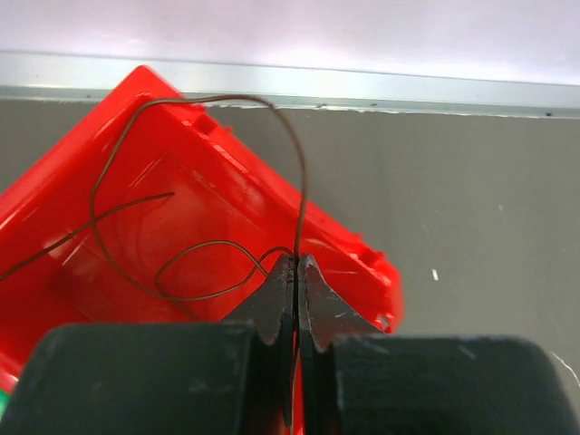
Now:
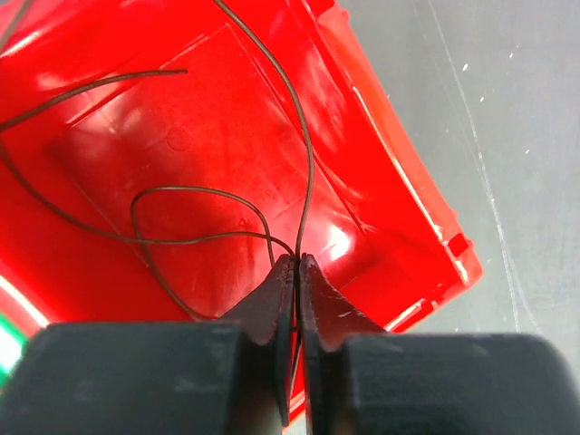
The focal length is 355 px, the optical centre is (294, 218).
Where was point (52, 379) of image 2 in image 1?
on the gripper
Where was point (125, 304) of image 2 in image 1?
out of view
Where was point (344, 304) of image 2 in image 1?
on the gripper
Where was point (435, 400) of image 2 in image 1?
on the gripper
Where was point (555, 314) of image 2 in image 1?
out of view
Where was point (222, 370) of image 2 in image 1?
on the gripper
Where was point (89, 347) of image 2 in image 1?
on the gripper
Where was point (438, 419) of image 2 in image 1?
on the gripper
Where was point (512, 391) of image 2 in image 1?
on the gripper
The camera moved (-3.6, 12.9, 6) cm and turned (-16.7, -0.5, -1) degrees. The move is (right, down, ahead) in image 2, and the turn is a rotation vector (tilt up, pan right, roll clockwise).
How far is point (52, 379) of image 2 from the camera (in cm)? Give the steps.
Same point in image 1: it moves with the camera, so can't triangulate
Estimated depth ≈ 3.1 cm
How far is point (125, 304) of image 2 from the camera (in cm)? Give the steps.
Same point in image 1: out of view, so can't triangulate
Estimated depth ≈ 15.0 cm
